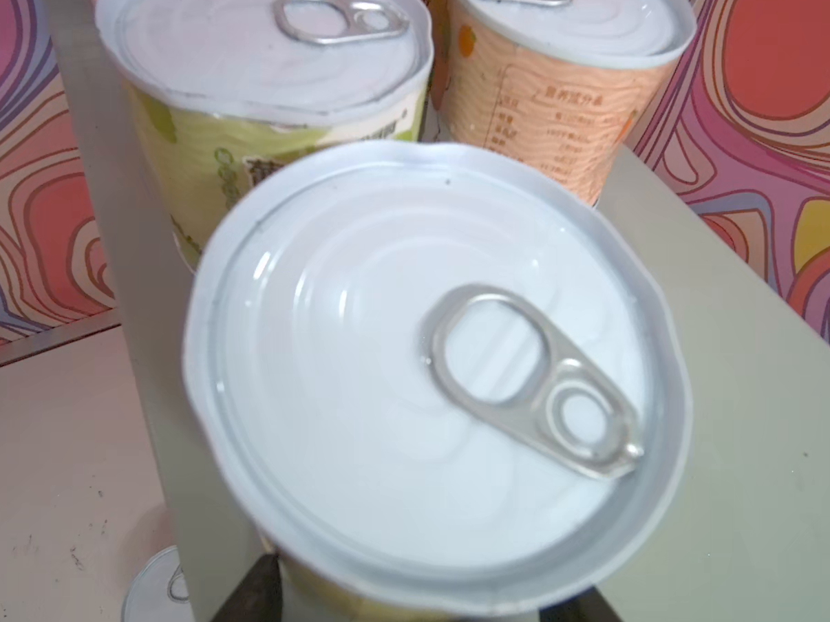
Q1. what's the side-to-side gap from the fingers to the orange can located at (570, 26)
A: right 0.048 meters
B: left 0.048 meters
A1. A

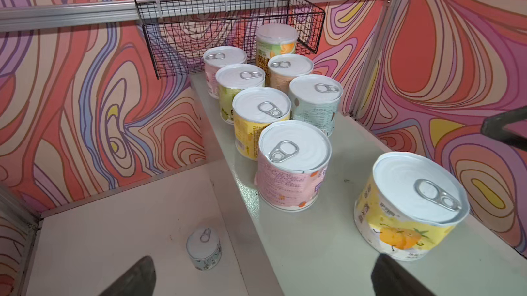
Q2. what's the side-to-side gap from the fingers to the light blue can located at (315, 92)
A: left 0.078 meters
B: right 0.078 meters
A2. B

